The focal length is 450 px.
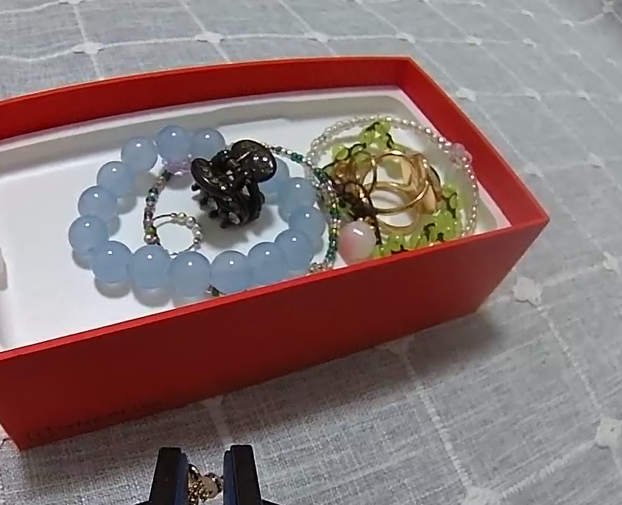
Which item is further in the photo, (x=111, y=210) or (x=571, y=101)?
(x=571, y=101)

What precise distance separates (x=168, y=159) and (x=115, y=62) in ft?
0.464

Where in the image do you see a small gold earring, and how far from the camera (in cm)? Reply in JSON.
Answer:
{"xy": [205, 485], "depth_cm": 11.6}

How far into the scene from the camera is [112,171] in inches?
5.98

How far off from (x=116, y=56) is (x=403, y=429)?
23.9 centimetres

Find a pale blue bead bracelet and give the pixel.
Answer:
[131,263]

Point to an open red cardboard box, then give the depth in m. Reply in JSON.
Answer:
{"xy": [232, 350], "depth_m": 0.140}

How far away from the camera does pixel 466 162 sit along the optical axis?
0.638ft

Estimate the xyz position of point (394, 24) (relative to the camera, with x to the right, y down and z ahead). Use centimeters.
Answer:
(7.0, -17.6, 37.9)

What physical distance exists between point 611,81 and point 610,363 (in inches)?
13.13

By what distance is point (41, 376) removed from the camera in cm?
10.7

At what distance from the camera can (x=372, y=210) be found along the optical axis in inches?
6.84

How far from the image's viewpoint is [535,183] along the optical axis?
282 mm

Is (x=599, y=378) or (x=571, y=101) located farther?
(x=571, y=101)

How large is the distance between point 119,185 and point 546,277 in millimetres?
190

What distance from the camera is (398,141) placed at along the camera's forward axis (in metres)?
0.200

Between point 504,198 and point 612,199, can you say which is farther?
point 612,199

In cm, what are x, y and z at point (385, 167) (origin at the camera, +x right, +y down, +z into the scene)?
(2.8, -3.1, 19.0)

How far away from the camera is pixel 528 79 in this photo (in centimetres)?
37.0

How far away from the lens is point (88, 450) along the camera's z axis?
5.45 inches
